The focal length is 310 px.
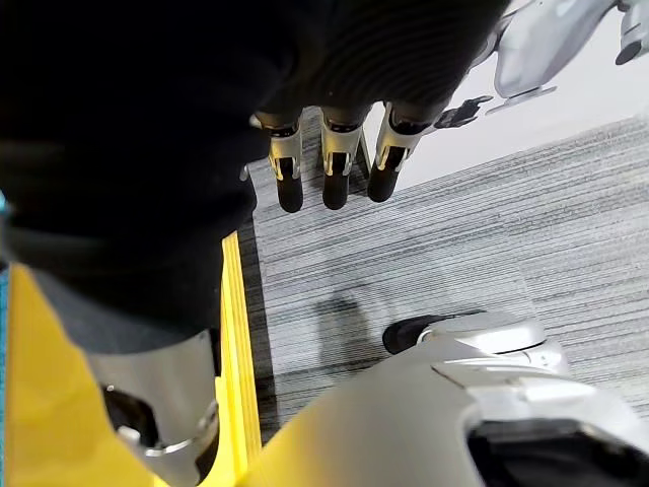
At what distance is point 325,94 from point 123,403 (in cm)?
8.2

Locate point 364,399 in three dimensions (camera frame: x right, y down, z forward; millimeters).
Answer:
(13, 36, 78)

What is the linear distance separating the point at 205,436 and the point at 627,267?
0.604 metres

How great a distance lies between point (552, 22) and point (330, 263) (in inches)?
17.58

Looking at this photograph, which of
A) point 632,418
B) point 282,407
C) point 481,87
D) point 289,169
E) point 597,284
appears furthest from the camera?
point 282,407

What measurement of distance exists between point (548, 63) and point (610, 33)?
0.209ft

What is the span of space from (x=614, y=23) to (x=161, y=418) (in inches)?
19.70

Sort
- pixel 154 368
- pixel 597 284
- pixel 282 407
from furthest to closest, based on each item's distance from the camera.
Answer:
pixel 282 407, pixel 597 284, pixel 154 368

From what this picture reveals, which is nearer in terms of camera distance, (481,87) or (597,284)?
(481,87)

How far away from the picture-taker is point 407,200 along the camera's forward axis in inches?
22.33

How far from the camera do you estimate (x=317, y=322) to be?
1.936ft

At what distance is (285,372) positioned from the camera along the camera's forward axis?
591 millimetres

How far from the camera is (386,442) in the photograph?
63mm

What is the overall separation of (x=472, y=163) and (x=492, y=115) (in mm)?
128

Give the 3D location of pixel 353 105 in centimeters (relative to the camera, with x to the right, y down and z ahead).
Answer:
(1.0, -3.8, 7.5)

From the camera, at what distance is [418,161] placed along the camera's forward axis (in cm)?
49.2

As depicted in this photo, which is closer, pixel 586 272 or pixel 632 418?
pixel 632 418

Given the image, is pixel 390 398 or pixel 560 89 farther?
pixel 560 89

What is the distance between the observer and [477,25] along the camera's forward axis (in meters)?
0.060

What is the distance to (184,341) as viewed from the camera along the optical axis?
62 mm

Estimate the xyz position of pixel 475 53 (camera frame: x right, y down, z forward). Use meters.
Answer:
(0.036, -0.046, 0.068)

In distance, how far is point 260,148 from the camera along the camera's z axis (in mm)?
60

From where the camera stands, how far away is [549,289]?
1.515 feet
